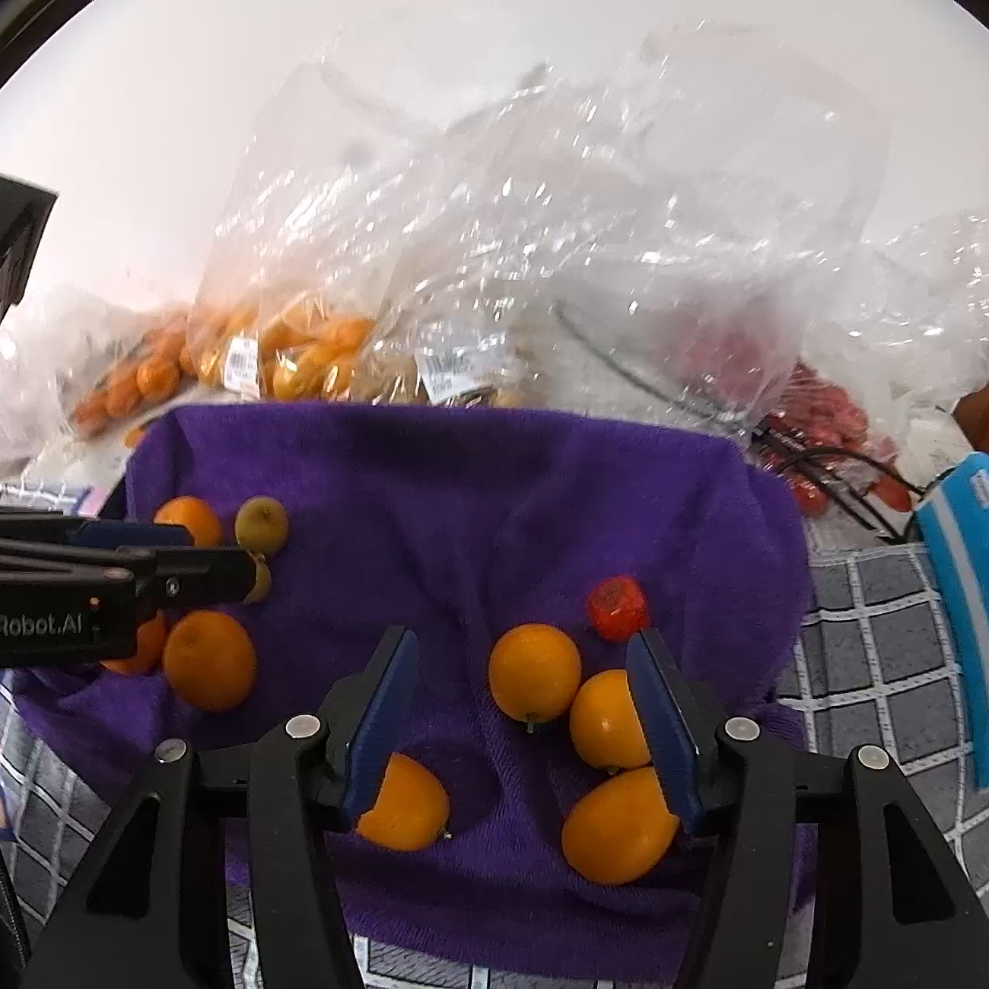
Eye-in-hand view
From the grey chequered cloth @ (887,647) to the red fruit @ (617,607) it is 5.2 inches.
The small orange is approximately 1.2 inches in width.
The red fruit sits 6.3 inches from the camera.
